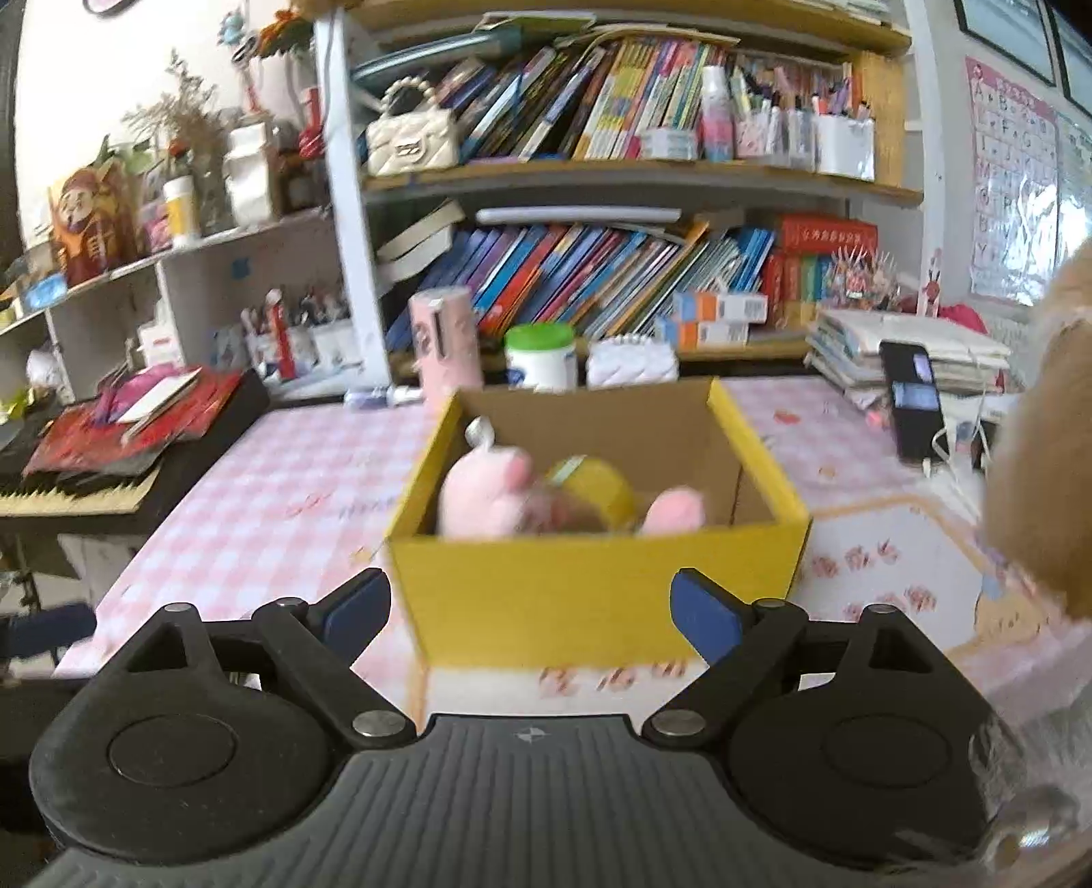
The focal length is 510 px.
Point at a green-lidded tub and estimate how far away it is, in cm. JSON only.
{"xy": [538, 356], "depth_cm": 63.6}
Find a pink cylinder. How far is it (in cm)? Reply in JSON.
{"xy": [444, 341], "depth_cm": 63.3}
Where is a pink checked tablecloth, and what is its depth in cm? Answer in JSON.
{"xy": [259, 505], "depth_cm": 52.5}
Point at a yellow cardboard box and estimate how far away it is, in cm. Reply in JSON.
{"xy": [594, 581], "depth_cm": 27.5}
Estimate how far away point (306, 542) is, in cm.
46.4
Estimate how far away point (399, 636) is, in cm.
35.6
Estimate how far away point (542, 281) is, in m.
0.76
